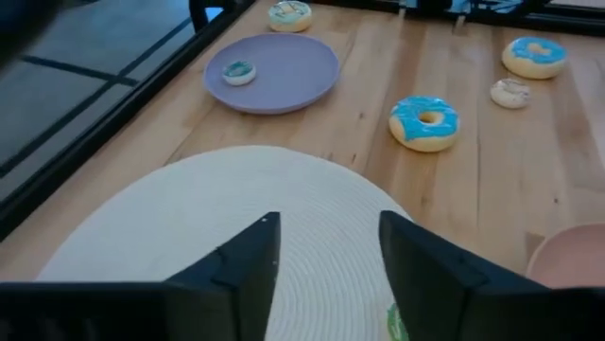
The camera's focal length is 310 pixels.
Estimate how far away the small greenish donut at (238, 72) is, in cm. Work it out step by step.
True span ≈ 4.7 cm
Edge pixels: (223, 73), (255, 73)
Span in the image = 255 − 223 = 32 px
Depth = focal length × true span / span in the image = 310 × 4.7 / 32 = 45.5 cm
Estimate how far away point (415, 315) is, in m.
0.080
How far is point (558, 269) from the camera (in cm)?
25.8
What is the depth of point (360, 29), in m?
0.560
